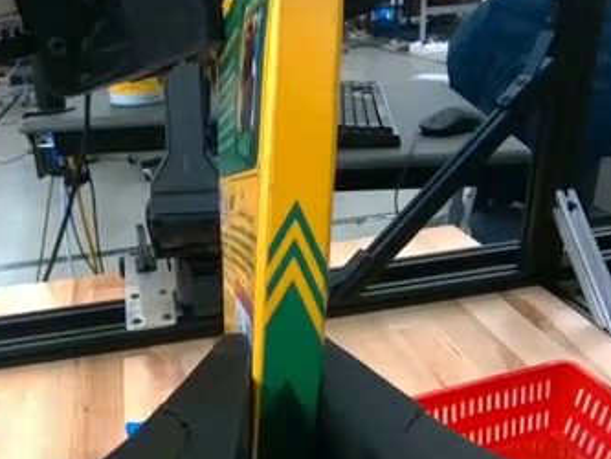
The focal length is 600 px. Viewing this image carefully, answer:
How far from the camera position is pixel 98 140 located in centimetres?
91.2

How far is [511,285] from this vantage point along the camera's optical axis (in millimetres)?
673

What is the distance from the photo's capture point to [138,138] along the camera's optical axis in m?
0.910

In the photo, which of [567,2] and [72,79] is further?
[567,2]

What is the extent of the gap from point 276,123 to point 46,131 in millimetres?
931

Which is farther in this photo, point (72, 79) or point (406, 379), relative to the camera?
point (406, 379)

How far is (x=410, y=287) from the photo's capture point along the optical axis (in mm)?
643

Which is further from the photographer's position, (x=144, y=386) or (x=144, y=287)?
(x=144, y=287)

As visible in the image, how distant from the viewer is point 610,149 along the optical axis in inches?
58.36

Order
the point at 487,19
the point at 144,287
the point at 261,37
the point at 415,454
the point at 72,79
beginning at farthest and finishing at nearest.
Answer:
1. the point at 487,19
2. the point at 144,287
3. the point at 72,79
4. the point at 261,37
5. the point at 415,454

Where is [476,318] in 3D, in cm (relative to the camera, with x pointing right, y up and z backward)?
(16.7, -9.0, -61.9)

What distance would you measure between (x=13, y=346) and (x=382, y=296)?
37.7 cm

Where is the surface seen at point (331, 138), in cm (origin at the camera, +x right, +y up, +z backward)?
(0.3, 1.2, -8.4)

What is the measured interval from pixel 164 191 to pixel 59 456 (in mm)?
241

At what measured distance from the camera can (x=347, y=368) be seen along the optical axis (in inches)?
3.57

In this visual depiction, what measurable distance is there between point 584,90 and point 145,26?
512 millimetres

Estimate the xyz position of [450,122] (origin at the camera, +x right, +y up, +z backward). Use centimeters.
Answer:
(22.4, 16.9, -99.5)

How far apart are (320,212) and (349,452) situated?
32 mm

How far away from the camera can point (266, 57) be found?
0.087 metres

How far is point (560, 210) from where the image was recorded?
2.069 feet

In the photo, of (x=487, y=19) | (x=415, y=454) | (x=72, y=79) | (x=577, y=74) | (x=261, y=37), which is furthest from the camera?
(x=487, y=19)

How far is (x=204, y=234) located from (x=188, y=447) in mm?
483

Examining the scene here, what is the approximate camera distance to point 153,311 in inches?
23.23
